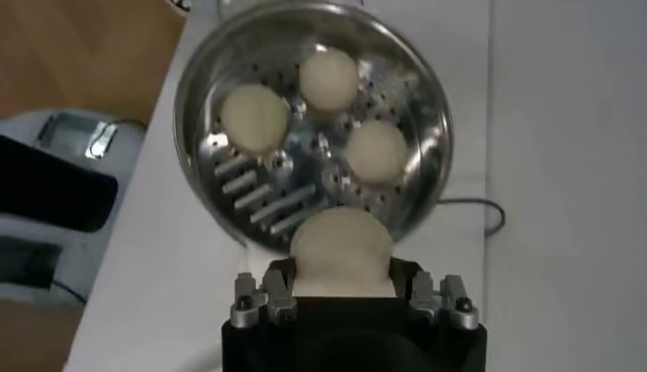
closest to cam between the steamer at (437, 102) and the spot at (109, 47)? the steamer at (437, 102)
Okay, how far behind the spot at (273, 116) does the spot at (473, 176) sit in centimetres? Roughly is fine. 23 cm
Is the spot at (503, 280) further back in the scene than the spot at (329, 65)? yes
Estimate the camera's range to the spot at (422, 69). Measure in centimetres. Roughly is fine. 38 cm
